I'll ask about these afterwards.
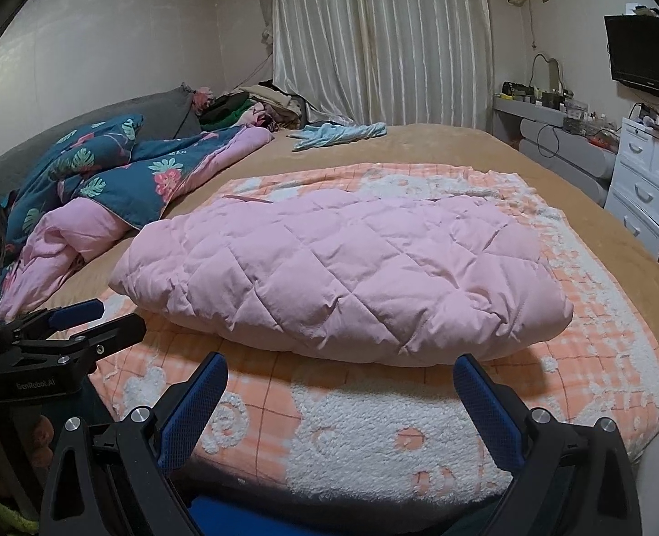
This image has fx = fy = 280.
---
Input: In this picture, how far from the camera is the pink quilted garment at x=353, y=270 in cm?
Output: Approx. 32 centimetres.
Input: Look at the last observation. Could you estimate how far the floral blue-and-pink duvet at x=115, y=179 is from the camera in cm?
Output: Approx. 70 centimetres.
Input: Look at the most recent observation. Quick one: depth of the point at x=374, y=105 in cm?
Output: Approx. 246 centimetres.
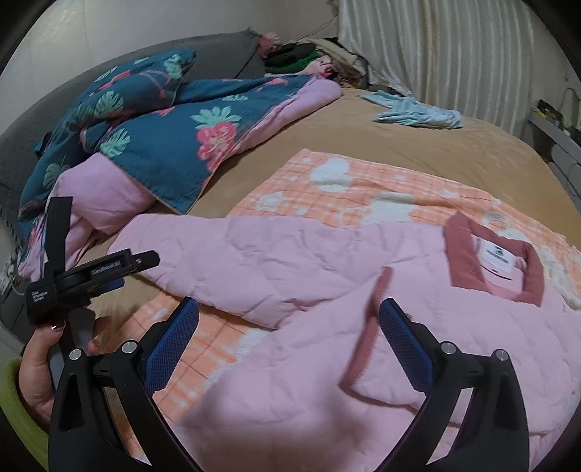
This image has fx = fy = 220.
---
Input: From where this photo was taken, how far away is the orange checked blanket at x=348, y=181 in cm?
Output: Approx. 45 centimetres.
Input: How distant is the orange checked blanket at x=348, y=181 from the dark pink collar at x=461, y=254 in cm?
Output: Approx. 28 centimetres.
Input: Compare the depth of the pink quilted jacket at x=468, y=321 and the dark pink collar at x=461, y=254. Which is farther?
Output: The dark pink collar.
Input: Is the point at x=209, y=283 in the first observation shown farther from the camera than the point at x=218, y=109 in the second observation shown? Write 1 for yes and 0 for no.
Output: 0
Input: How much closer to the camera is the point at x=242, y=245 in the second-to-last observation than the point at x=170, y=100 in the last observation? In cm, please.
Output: 17 centimetres.
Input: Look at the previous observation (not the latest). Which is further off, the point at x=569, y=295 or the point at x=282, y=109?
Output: The point at x=282, y=109.
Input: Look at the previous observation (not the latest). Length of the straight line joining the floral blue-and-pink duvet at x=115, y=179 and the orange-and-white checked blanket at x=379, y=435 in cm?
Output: Approx. 101 centimetres.
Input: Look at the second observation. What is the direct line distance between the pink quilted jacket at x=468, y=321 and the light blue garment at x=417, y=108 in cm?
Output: Approx. 94 centimetres.
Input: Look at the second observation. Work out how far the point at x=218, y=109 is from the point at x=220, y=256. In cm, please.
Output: Approx. 45 centimetres.
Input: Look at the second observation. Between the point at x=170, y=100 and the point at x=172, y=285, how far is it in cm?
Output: Approx. 59 centimetres.
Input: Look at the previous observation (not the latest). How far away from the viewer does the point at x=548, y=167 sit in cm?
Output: Approx. 141 centimetres.
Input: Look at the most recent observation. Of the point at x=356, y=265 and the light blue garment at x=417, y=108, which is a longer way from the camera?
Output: The light blue garment at x=417, y=108.
